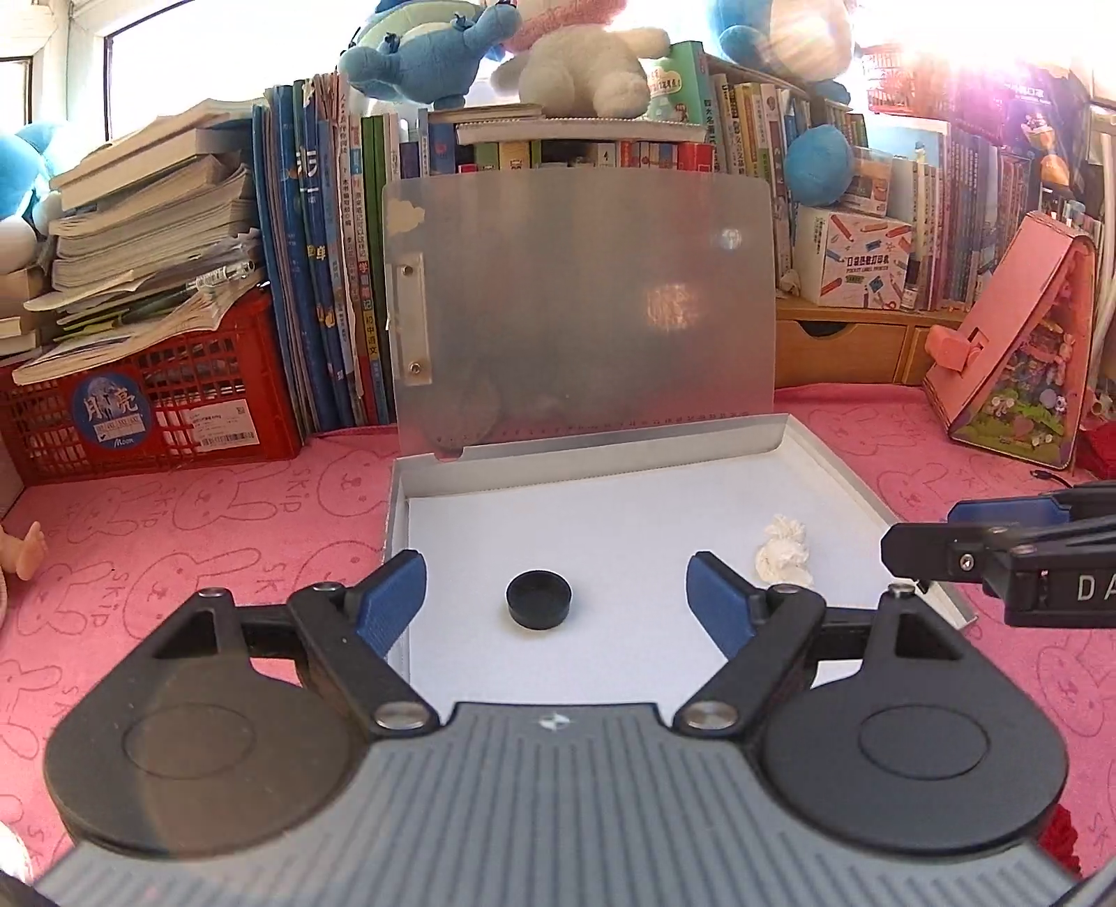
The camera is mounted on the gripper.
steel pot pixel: Steel pot not found
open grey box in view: Yes
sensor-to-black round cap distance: 10 inches
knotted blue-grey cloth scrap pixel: No knotted blue-grey cloth scrap in view
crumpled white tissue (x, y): (783, 552)
